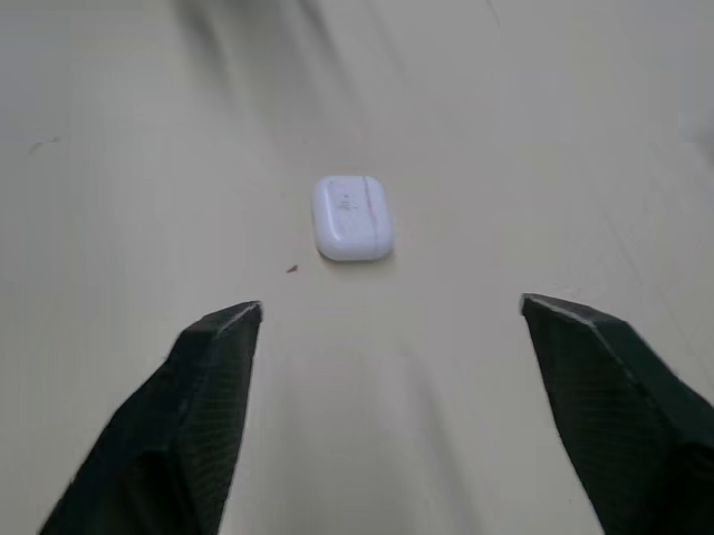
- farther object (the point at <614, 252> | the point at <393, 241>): point at <614, 252>
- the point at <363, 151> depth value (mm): 280
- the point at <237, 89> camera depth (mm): 276
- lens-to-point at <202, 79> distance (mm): 272
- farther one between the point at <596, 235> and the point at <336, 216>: point at <596, 235>
